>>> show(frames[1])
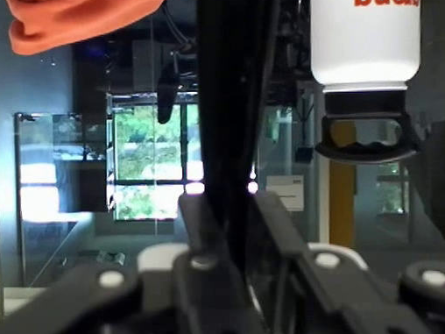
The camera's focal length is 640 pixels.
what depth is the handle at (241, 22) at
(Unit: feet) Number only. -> 0.5
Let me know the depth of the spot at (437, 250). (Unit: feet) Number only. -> 14.7
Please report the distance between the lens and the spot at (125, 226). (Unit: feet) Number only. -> 17.1
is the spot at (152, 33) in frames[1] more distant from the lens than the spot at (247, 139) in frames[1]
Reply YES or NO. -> YES
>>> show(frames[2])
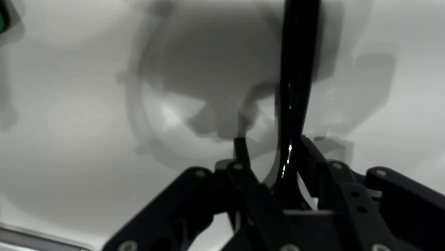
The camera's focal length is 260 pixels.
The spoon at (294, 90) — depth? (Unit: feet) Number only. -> 0.5
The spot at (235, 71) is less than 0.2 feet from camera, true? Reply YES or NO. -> NO
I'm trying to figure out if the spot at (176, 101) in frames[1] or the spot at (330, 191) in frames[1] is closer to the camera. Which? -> spot at (330, 191) in frames[1]
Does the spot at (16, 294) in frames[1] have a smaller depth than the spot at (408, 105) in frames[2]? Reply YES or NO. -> NO
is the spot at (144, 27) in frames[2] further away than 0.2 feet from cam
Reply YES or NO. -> YES
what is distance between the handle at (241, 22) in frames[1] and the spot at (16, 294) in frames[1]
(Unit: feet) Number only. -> 13.5
